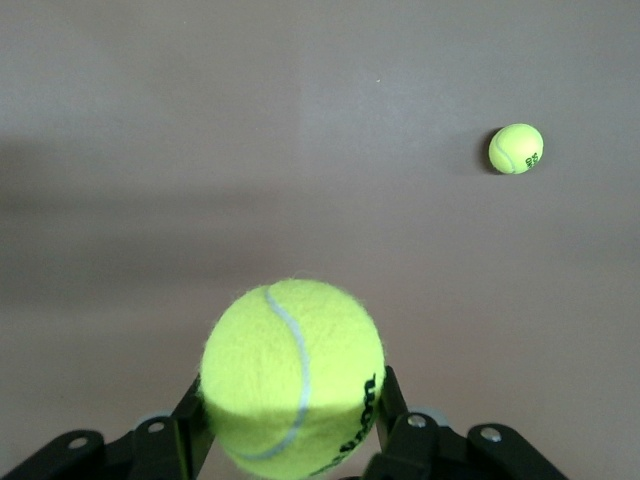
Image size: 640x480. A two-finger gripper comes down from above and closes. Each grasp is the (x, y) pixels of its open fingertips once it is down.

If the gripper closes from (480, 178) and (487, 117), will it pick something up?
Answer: No

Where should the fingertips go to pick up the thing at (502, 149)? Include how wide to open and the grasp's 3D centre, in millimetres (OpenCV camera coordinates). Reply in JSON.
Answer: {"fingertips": [[507, 180], [515, 117]], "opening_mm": 87, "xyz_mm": [268, -131, 545]}

